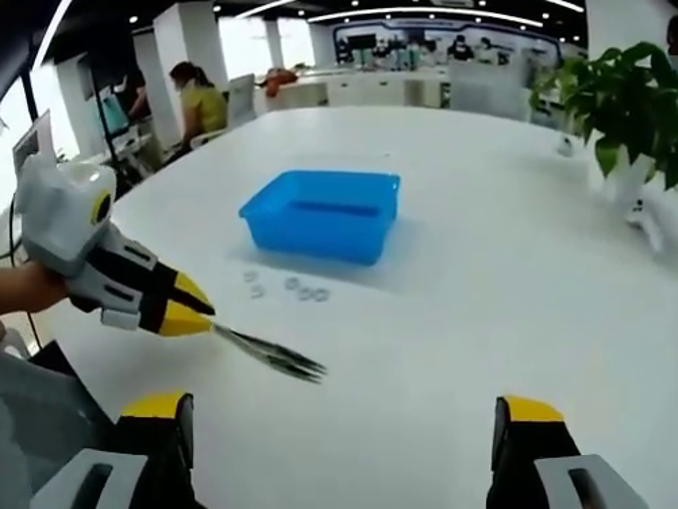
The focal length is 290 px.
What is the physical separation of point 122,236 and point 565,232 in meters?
0.516

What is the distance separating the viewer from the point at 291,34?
4.398m

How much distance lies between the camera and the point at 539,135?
0.671 meters

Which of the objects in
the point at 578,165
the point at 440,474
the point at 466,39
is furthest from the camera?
the point at 466,39

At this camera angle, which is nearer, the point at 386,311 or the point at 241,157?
the point at 386,311

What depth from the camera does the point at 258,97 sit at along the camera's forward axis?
2.632m

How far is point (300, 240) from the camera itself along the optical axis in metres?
0.311

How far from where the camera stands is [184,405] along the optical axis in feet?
0.270

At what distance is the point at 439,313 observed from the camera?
24.0 cm

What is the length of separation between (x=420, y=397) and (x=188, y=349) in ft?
0.684

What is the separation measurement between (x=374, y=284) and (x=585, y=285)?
0.247m

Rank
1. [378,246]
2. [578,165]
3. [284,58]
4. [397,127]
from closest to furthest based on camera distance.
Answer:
[378,246]
[578,165]
[397,127]
[284,58]

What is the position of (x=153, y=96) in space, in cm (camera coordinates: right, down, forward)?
(-264.8, -226.6, 298.4)

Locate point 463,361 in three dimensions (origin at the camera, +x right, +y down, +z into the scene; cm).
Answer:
(9.9, 8.4, 20.0)

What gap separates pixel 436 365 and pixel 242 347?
0.539ft

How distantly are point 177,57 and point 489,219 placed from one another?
4.158 metres

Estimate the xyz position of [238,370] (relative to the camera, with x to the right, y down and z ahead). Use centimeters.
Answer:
(-8.4, 9.7, 21.5)

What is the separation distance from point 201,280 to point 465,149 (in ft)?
1.872

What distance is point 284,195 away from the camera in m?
0.391

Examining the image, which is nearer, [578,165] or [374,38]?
[578,165]

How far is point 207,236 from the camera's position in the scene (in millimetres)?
381

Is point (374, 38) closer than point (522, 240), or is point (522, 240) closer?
point (522, 240)

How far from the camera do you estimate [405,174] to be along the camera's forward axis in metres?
0.466
